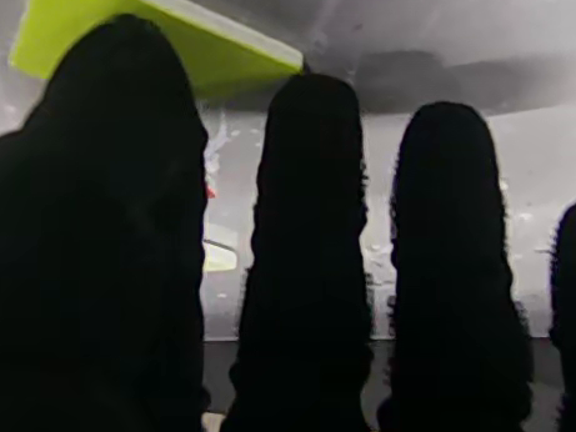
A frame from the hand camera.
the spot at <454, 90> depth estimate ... 13.2 centimetres
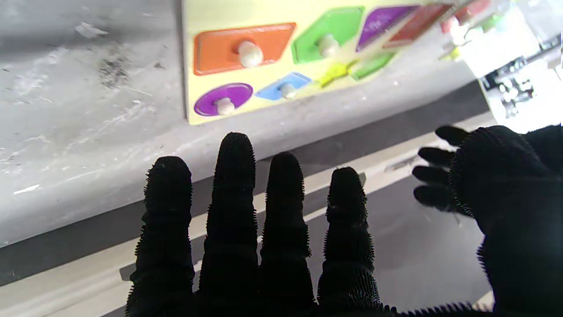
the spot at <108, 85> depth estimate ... 13.1 centimetres
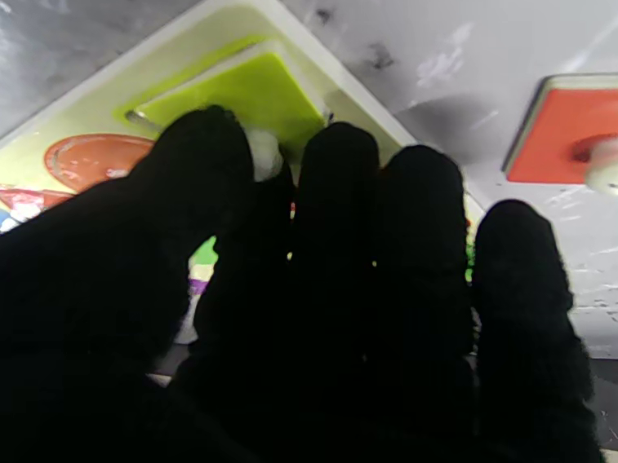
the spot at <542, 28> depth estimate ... 8.1 centimetres
